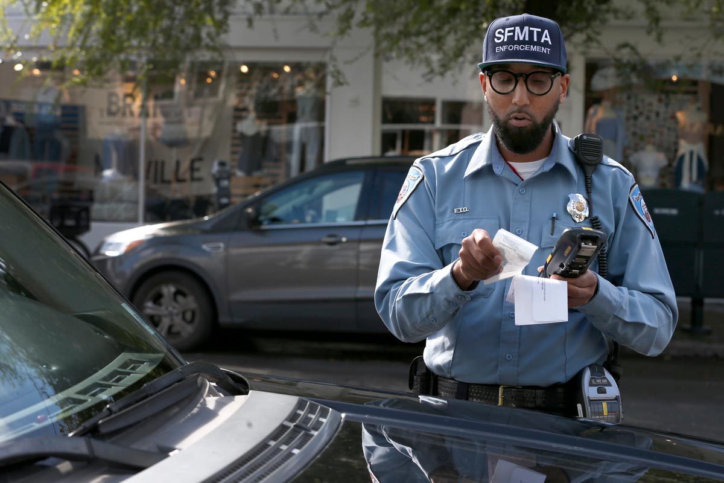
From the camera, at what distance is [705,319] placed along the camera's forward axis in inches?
417

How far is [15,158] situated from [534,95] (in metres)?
13.3

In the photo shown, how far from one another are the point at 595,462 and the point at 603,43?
11.3m

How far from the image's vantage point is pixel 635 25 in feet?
40.4

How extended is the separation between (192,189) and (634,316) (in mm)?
12052

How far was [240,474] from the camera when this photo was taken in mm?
1626

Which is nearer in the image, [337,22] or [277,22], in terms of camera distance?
[337,22]

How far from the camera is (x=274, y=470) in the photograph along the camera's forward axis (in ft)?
5.49

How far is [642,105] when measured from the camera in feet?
42.0

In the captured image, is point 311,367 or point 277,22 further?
point 277,22

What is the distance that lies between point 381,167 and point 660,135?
6240 millimetres

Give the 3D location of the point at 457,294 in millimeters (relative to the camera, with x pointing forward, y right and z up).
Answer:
(2375, 246, -136)

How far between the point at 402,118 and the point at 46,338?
38.0 feet

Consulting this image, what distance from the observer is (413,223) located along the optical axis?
2.68m

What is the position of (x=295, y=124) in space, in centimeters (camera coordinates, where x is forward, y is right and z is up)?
(1364, -98, 173)

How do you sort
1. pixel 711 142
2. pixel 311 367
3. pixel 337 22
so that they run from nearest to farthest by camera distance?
pixel 311 367 < pixel 337 22 < pixel 711 142

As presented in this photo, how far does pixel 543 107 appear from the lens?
257 centimetres

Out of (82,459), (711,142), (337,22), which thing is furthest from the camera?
(711,142)

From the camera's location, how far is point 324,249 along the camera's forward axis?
26.3 feet

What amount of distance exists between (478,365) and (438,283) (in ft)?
1.13

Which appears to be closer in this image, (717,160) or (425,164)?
(425,164)

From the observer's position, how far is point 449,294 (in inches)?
93.7

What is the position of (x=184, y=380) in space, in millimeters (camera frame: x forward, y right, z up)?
(2059, -397, -311)
